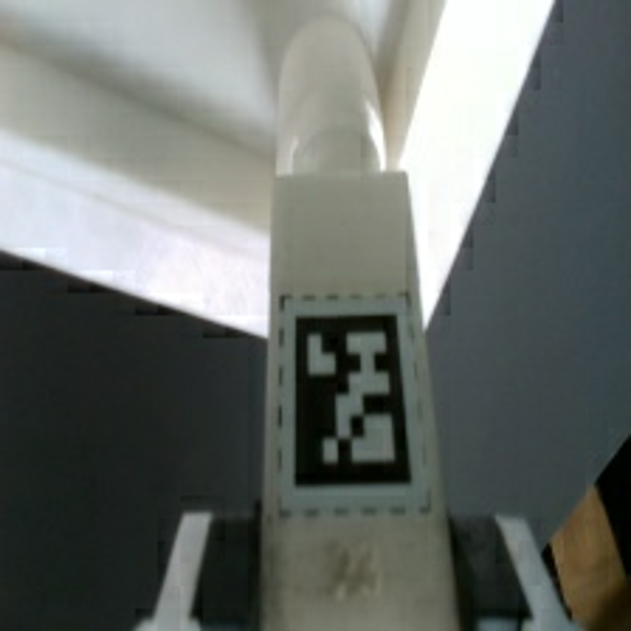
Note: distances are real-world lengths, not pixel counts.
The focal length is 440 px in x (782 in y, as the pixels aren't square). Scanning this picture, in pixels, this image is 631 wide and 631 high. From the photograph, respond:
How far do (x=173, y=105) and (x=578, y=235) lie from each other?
0.158 meters

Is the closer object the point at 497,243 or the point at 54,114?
the point at 54,114

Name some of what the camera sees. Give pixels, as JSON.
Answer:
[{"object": "leg", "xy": [350, 311]}]

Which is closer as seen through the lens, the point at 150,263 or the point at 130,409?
the point at 150,263

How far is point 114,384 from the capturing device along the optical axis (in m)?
0.200

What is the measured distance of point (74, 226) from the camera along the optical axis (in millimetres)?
138

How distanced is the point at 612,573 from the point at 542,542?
1634 millimetres

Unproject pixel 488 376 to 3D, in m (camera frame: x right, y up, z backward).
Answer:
(0.080, -0.017, -0.211)

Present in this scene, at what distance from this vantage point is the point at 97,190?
133 mm

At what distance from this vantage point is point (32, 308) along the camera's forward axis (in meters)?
0.181

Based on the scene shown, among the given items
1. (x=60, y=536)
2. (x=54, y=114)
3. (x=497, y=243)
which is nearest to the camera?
(x=54, y=114)

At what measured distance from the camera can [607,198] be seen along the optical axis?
17.3 centimetres

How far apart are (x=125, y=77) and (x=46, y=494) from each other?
0.149 m

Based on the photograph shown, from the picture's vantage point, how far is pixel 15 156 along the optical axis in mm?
129

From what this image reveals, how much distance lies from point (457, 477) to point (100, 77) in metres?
0.199

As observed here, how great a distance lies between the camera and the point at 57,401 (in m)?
0.203

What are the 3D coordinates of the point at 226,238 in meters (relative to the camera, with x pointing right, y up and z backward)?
(-0.030, 0.013, -0.143)

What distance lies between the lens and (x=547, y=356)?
207 mm
